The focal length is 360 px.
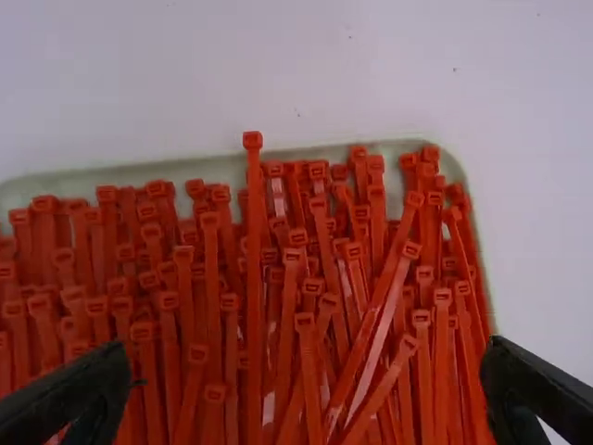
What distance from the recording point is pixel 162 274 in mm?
169

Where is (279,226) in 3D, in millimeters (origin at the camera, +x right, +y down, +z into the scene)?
(-13, 0, 186)

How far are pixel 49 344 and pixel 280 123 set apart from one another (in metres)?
0.159

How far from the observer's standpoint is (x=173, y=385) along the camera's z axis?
16.3 centimetres

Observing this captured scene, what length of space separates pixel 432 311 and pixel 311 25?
0.603 feet

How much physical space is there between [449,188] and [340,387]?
0.125m

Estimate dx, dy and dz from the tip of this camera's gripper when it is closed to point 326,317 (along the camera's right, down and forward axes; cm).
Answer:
(1.0, 0.9, 7.7)

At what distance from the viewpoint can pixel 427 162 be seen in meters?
0.205

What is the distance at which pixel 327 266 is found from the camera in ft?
0.589

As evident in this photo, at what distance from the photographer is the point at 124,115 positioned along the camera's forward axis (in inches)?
7.82

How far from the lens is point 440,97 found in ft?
0.749

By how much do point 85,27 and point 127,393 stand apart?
207mm

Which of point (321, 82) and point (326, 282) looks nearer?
point (326, 282)

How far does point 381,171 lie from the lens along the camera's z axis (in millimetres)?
194

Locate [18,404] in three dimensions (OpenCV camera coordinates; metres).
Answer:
(-0.049, 0.031, 0.062)

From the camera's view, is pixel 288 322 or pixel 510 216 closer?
pixel 288 322

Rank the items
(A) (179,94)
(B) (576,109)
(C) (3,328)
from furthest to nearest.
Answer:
(B) (576,109) → (A) (179,94) → (C) (3,328)

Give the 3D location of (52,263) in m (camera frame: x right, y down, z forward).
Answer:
(-0.120, 0.018, 0.171)

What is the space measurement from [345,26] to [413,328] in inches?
7.33

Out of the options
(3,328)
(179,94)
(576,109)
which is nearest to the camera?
(3,328)

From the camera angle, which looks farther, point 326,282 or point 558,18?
point 558,18

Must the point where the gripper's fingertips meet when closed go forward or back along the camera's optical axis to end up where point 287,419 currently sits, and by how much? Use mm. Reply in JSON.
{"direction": "forward", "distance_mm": 70}

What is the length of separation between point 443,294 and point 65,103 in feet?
0.740

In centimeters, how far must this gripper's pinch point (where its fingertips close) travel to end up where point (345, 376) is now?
8.8

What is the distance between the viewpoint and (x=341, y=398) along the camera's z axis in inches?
6.69

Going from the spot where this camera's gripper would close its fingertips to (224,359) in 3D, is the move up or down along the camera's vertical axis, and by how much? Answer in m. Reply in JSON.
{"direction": "down", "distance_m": 0.028}

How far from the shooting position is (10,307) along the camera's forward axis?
164 mm
